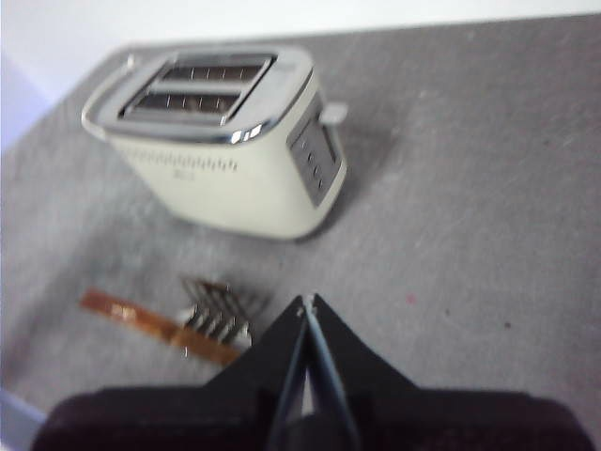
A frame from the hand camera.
- How far into the scene is the rack seen at (218, 315), counting from the camera? Use millimeters. A rough figure will do.
- Estimated at 482 millimeters.
- Is it the spot at (321, 21) or the spot at (324, 193) that's farther from the camera?
- The spot at (321, 21) is more distant.
- The rack seen at (218, 315) and the spot at (321, 21): distance? Use millimeters. A rough figure will do.
- It comes to 603 millimeters.
- Tell me how far it is between the spot at (382, 366) and the spot at (44, 346). Use millimeters. A rough figure will do.
- Somewhere around 577 millimeters.
- depth check: the spot at (281, 159) vs the spot at (382, 366), which is farther
- The spot at (281, 159) sits farther back.
- From the camera's viewpoint, is the spot at (44, 346) closer in than the spot at (366, 85)? Reply YES or NO.
- YES
- i need the depth for the spot at (187, 79)
Use millimeters. A rough figure will do.
- I'd estimate 476 millimeters.
